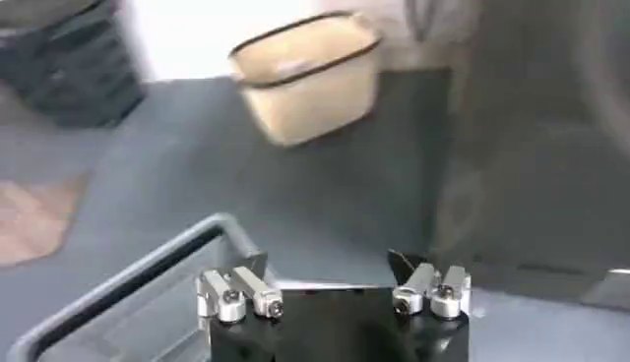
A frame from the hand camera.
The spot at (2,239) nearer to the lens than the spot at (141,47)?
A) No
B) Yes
B) Yes
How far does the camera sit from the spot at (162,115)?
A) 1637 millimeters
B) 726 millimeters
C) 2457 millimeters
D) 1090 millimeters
D) 1090 millimeters
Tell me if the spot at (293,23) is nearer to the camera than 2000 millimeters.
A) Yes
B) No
A) Yes
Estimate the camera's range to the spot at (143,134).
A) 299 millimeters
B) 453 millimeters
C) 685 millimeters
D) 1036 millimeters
D) 1036 millimeters
